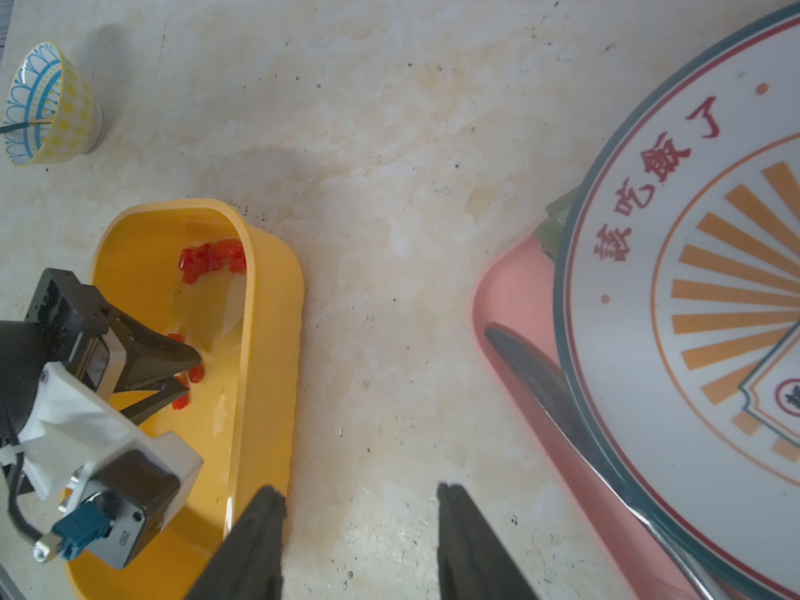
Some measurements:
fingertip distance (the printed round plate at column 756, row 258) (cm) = 17.2
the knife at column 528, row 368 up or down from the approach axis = down
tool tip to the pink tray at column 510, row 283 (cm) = 14.4
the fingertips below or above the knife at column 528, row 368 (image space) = below
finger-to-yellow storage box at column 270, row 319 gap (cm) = 14.3
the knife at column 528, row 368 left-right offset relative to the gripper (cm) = 8.2 right
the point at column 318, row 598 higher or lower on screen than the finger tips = lower
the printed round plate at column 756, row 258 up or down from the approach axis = up
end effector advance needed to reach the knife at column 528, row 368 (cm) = 9.5
